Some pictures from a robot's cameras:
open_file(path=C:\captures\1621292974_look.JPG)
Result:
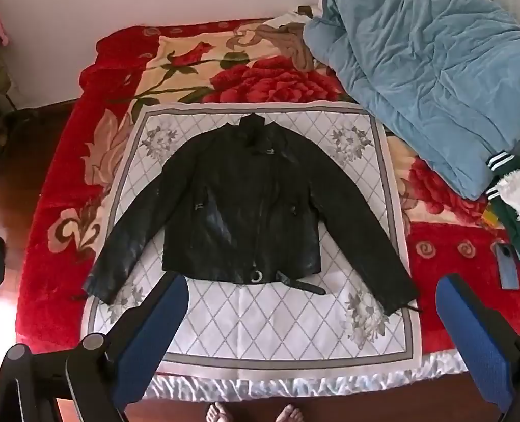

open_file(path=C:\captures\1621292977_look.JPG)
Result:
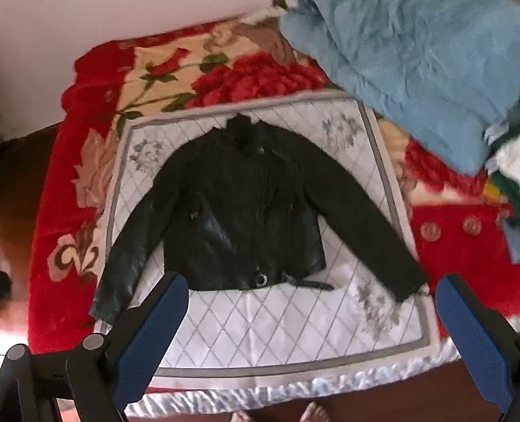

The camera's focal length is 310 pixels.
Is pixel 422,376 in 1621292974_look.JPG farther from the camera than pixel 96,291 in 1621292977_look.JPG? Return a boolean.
False
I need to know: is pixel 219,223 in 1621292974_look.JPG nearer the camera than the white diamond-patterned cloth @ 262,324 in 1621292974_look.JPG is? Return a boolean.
False
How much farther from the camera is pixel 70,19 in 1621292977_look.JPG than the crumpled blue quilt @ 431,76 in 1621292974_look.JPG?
22.8 cm.
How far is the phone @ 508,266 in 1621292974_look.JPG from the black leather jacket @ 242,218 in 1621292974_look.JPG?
Approximately 89.5 cm.
